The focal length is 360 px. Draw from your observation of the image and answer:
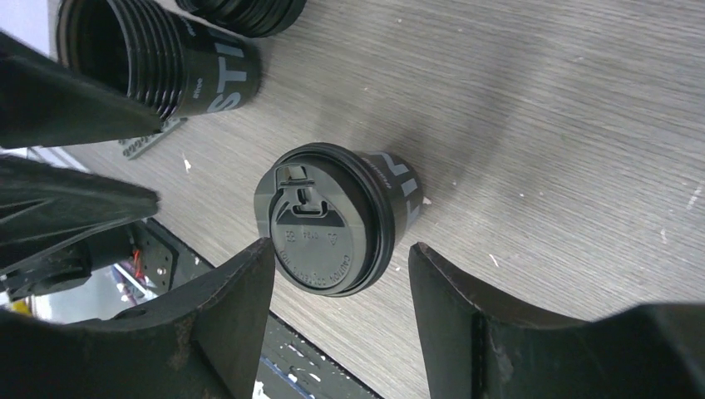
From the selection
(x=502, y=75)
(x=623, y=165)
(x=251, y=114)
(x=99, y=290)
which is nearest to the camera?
(x=623, y=165)

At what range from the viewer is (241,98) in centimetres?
31.4

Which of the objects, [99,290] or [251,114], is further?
[99,290]

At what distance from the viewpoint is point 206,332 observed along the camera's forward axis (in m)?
0.08

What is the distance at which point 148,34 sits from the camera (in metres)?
0.22

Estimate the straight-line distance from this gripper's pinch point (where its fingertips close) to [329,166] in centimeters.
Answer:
5.2

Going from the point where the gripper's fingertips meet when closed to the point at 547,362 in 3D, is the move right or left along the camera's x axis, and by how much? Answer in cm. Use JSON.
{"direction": "right", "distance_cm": 3.2}

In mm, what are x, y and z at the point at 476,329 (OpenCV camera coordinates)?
(26, 25, 72)

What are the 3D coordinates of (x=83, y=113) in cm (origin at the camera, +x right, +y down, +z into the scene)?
(-12.3, -4.2, 16.6)

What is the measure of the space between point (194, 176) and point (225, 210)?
5.7cm

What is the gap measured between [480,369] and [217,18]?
281 millimetres

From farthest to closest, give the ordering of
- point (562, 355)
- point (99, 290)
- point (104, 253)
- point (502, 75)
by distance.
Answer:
point (99, 290) > point (104, 253) > point (502, 75) > point (562, 355)

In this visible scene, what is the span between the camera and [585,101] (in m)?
0.21

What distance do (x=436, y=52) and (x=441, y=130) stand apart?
0.174 ft

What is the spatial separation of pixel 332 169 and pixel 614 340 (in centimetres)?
15.1

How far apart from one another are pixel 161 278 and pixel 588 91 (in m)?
0.50

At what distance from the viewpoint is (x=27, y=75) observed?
0.15m

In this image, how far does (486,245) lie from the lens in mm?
257

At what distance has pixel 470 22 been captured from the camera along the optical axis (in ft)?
0.76

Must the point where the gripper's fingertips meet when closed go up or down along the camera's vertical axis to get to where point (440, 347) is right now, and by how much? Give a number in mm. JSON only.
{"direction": "down", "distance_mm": 22}

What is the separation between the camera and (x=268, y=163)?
0.35 meters

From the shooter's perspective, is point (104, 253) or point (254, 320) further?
point (104, 253)

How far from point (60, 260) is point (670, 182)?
539 mm

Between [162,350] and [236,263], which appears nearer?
[162,350]

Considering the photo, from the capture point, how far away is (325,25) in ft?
0.93

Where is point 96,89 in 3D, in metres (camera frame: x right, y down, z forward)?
(-0.114, -0.052, 0.161)

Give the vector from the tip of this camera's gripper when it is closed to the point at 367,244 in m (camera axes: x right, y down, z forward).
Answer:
(0.013, 0.002, 0.032)
